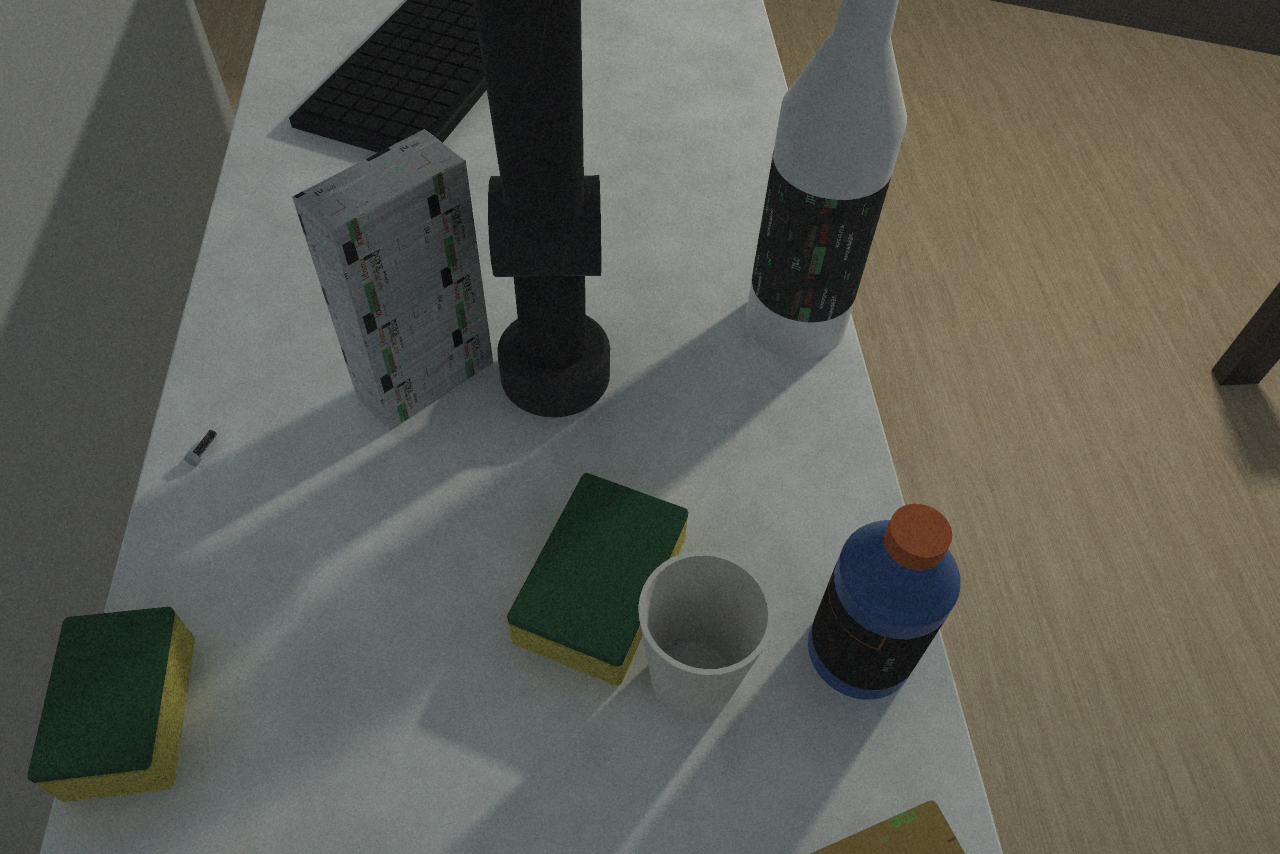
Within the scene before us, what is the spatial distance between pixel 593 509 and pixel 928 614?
208 millimetres

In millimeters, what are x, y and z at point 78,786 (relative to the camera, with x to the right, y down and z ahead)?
(-288, 184, 505)

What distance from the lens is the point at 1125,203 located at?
2216 mm

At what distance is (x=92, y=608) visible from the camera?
1019 millimetres

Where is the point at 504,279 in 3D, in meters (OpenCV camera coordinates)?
(-0.105, -0.114, 0.761)

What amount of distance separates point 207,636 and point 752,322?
419 mm

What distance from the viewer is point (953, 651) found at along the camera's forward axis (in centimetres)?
155.7

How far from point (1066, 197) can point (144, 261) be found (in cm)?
190.1

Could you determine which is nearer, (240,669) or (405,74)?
(240,669)

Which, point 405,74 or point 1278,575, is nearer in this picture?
point 405,74

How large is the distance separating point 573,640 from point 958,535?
1.28m

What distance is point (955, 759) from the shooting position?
0.55 meters

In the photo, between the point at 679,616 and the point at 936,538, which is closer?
the point at 936,538

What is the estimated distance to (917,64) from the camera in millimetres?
2515

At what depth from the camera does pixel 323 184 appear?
54.9 centimetres

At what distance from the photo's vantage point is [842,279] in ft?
2.17

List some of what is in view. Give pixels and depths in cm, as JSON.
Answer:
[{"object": "bottle", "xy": [885, 603], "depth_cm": 48.9}]

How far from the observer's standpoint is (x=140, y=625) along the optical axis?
21.24 inches
